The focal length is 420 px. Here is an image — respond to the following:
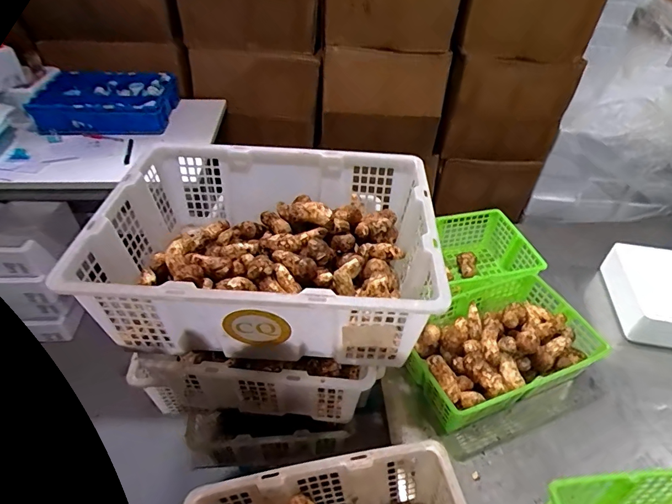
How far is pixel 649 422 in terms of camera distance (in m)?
0.77

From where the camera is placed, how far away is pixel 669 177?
1.96 metres

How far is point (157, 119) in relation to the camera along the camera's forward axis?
1413 mm

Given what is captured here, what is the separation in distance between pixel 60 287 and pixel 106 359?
1.30 m

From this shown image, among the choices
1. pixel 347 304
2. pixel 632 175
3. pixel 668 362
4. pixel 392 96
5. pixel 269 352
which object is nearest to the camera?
pixel 347 304

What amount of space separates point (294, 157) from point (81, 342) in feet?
4.32

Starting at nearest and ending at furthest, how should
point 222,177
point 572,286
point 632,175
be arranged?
point 222,177 → point 572,286 → point 632,175

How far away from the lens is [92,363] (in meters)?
1.57

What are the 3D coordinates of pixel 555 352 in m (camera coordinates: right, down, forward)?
(0.380, 0.174, 0.727)

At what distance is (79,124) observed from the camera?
1.34 m

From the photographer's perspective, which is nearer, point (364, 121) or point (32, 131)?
point (32, 131)

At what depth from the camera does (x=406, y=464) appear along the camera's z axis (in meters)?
0.57

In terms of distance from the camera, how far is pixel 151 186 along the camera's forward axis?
2.358 feet

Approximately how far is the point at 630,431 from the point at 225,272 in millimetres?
749

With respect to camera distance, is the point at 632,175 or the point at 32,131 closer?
the point at 32,131

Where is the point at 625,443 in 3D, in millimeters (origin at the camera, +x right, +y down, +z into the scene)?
(494, 327, 716)

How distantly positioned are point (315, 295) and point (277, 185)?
1.156 feet

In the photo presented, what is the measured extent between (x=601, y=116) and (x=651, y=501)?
1779mm

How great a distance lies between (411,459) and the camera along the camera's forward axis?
0.57 meters

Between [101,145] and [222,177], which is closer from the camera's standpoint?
[222,177]

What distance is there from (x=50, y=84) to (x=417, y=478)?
1525 millimetres

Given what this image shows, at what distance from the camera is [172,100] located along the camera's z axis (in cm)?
155.8

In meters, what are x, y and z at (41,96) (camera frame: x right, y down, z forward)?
(-0.900, -0.476, 1.283)
